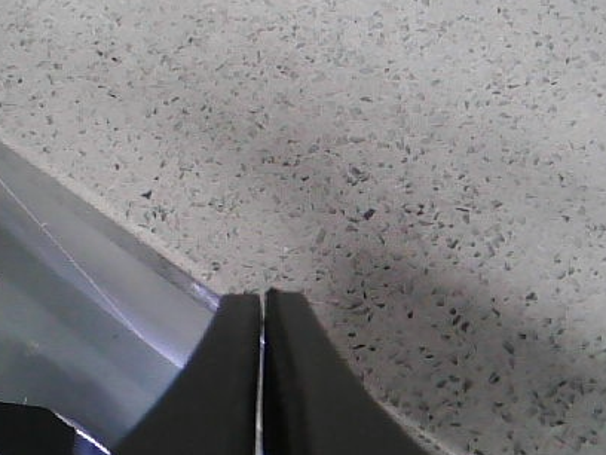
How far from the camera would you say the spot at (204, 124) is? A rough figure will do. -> 226 millimetres
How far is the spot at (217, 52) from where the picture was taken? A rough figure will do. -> 237 millimetres
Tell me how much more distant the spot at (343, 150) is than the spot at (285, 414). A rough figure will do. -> 141 millimetres
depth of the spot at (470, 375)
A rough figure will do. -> 194 millimetres
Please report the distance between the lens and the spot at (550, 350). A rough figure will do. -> 196 millimetres
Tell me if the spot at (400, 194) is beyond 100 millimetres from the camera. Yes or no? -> Yes
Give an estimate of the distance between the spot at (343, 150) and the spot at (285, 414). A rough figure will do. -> 148 millimetres
